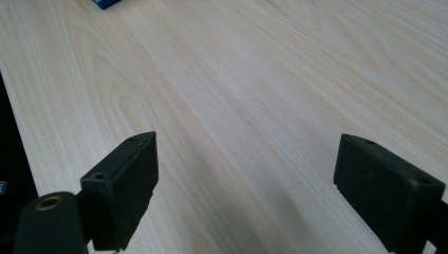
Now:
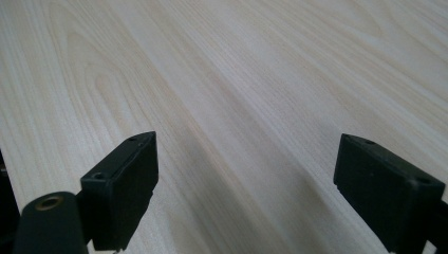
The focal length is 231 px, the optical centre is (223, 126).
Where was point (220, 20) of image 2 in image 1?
[234, 51]
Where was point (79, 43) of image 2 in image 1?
[104, 67]
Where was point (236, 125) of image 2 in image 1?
[251, 146]
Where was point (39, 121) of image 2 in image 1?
[66, 138]
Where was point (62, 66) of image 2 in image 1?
[88, 87]
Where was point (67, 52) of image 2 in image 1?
[92, 74]
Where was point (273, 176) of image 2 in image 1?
[286, 194]
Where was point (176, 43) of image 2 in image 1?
[195, 70]
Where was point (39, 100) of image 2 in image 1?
[66, 118]
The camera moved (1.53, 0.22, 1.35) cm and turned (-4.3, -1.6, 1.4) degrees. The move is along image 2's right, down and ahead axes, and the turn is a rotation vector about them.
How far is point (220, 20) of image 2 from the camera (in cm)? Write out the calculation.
Same point in image 1: (234, 51)
Lens distortion: small
With the camera's turn undone = (234, 51) rotated by (4.3, 1.6, -1.4) degrees = (239, 31)
Disparity in x = 239 - 220 = 19 px
Pixels from centre = 239 - 223 = 16 px
Depth = (focal length × move right - pixels from centre × move ahead) / disparity = (231 × 1.53 - 16 × 1.35) / 19 = (353.43 - 21.6) / 19 = 331.83 / 19 = 17.5 cm
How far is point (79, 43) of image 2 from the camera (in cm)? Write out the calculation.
Same point in image 1: (104, 67)
Lens distortion: small
With the camera's turn undone = (104, 67) rotated by (4.3, 1.6, -1.4) degrees = (108, 52)
Disparity in x = 108 - 79 = 29 px
Pixels from centre = 108 - 223 = -115 px
Depth = (focal length × move right - pixels from centre × move ahead) / disparity = (231 × 1.53 - (-115) × 1.35) / 29 = (353.43 - (-155.25)) / 29 = 508.68 / 29 = 17.5 cm
